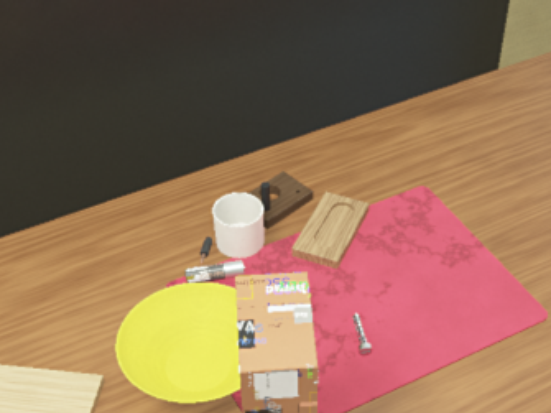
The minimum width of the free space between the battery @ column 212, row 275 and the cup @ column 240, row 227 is 1.6 cm.
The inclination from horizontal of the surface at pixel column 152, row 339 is 42 deg.
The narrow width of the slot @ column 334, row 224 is 2.8 cm.
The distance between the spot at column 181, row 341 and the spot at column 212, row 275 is 9.4 cm.
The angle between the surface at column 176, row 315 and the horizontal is 43 deg.
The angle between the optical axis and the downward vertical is 48 deg.
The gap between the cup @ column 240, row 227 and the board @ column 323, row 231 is 3.8 cm.
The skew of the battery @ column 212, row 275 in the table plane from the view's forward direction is 80 deg.
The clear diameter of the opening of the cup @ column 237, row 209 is 5.5 cm.
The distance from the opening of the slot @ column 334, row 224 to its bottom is 0.5 cm.
